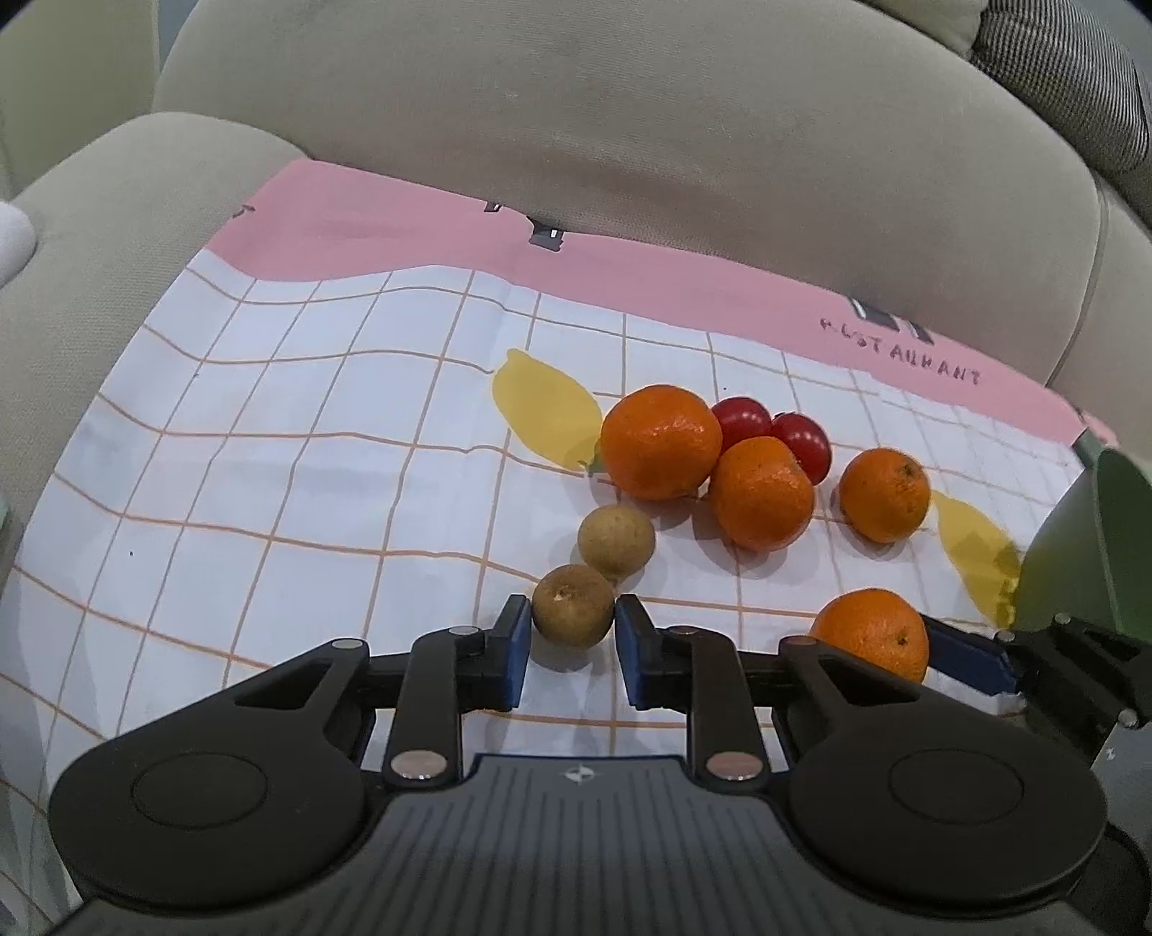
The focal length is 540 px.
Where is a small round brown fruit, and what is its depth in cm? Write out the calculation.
Position in the image: (574, 599)
Edge pixels: (568, 647), (577, 565)
Size in the image = sqrt((577 - 568)^2 + (647 - 565)^2) = 82 px
Physical size ≈ 2.4 cm
Distance = focal length * physical size / size in the image = 540 * 2.4 / 82 = 15.8 cm
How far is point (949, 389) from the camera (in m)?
0.332
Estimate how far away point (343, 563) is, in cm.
18.0
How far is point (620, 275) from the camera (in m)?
0.312
